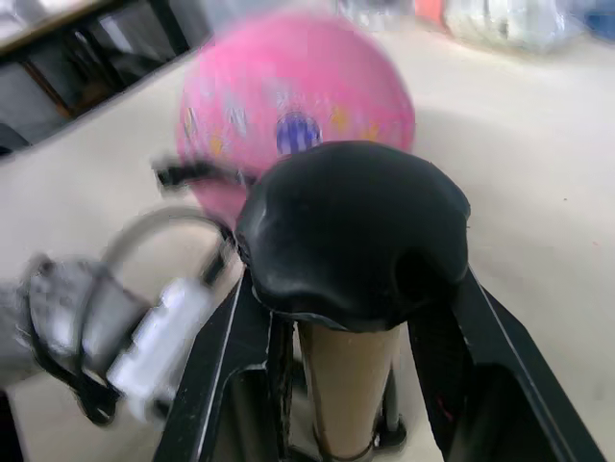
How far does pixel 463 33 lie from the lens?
469 mm

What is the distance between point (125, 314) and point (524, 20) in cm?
48.2

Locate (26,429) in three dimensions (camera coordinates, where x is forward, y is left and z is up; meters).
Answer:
(0.264, 0.203, -0.142)

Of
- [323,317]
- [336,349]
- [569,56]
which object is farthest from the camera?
[569,56]

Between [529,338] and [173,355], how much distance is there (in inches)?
5.57

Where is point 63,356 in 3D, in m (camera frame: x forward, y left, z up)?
(0.191, 0.127, -0.065)

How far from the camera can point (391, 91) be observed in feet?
0.784

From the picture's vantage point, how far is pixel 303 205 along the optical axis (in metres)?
0.062

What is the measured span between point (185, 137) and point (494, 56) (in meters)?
0.388

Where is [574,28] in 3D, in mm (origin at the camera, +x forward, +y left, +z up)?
(402, -290, 223)

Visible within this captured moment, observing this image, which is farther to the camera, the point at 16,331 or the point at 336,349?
the point at 16,331

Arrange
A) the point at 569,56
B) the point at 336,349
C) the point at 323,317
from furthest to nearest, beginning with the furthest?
the point at 569,56 > the point at 336,349 > the point at 323,317

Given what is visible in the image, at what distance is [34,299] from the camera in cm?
20.5

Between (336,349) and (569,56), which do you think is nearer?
(336,349)

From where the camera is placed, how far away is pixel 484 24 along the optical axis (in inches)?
17.17

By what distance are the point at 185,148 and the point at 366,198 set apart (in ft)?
0.727

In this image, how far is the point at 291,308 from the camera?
0.198 feet

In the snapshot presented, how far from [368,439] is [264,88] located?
19.1 cm

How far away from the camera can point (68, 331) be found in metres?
0.192

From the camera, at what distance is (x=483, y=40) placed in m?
0.451

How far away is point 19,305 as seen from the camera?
0.699 feet

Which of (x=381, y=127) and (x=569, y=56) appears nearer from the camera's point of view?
(x=381, y=127)

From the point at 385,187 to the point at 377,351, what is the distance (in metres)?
0.045
